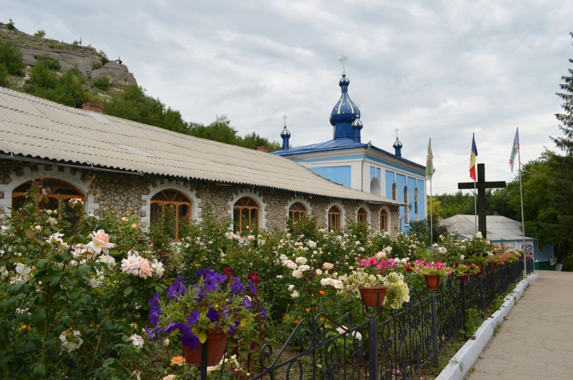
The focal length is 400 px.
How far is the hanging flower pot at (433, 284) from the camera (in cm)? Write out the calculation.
Edges: (432, 274), (432, 291)
Physical span ≈ 20.9 cm
Span in pixels = 291 − 274 = 17 px
Depth = focal length × physical span ÷ span in pixels = 400 × 20.9 ÷ 17 = 491.8 cm
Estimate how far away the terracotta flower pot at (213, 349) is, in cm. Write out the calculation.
Edges: (183, 347), (226, 346)
Physical span ≈ 22.2 cm
Span in pixels = √((226 − 183)² + (347 − 346)²) = 43 px
Depth = focal length × physical span ÷ span in pixels = 400 × 22.2 ÷ 43 = 206.5 cm
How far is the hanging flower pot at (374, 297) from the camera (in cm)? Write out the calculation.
Edges: (358, 289), (386, 289)
Physical span ≈ 25.5 cm
Span in pixels = 386 − 358 = 28 px
Depth = focal length × physical span ÷ span in pixels = 400 × 25.5 ÷ 28 = 364.3 cm
